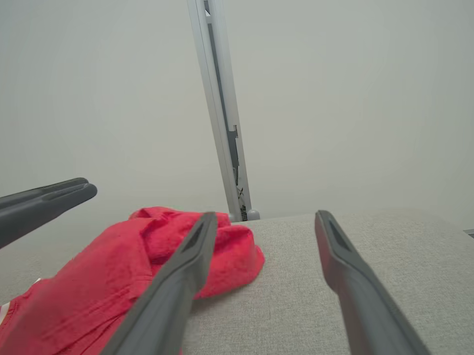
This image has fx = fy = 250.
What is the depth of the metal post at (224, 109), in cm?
67.2
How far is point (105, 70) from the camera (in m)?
0.591
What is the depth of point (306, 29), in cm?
58.8
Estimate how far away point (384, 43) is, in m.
0.600
